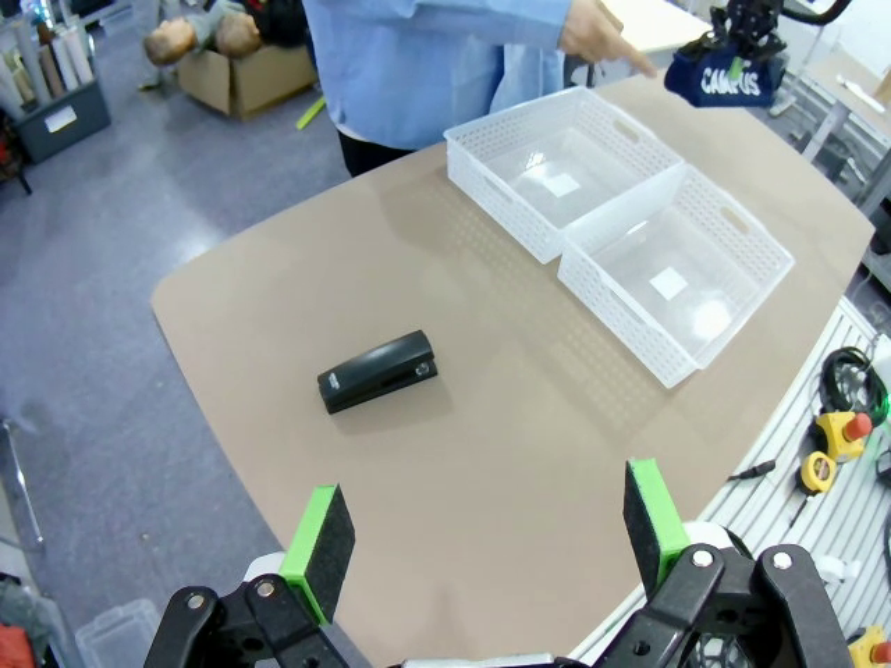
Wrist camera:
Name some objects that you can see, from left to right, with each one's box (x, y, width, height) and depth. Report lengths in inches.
1. gray storage bin: [15, 81, 95, 82]; 74.8 in
2. clear plastic container: [75, 600, 85, 68]; 39.9 in
3. cardboard box: [177, 46, 140, 74]; 77.7 in
4. black stapler: [317, 330, 120, 83]; 18.9 in
5. white plastic basket: [446, 88, 235, 175]; 28.1 in
6. white plastic basket: [558, 166, 236, 221]; 25.2 in

